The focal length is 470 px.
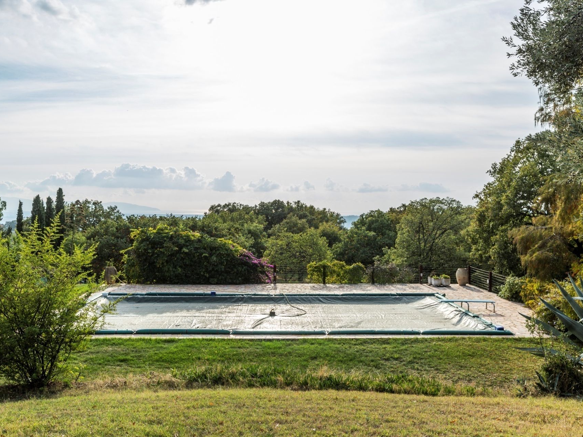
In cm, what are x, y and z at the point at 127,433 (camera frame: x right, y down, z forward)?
(-159, 207, 446)

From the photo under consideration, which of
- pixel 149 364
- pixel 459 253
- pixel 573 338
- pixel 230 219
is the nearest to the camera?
pixel 149 364

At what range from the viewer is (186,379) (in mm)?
6979

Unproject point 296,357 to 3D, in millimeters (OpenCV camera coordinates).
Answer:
(91, 2527, 8426)

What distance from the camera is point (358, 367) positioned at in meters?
8.04

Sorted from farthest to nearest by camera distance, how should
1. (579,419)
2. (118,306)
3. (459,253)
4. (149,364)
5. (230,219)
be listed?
(230,219), (459,253), (118,306), (149,364), (579,419)

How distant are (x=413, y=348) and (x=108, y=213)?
89.7 ft

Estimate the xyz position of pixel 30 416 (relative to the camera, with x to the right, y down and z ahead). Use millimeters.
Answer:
(-2774, 2106, 4878)

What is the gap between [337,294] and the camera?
1474cm

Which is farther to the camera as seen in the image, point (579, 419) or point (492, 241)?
point (492, 241)

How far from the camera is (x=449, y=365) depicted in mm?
8195

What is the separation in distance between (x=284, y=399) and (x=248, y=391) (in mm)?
685

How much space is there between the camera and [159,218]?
26108 mm

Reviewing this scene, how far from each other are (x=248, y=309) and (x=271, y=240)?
15.3 meters

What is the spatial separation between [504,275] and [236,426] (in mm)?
15502

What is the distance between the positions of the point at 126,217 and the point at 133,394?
21932mm

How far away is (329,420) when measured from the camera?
194 inches

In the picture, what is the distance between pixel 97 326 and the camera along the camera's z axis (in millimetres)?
9787

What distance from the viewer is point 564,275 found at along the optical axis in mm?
13961

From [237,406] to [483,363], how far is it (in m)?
4.99

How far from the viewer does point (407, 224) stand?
1053 inches

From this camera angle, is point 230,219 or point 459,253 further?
point 230,219

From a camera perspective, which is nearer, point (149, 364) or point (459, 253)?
point (149, 364)
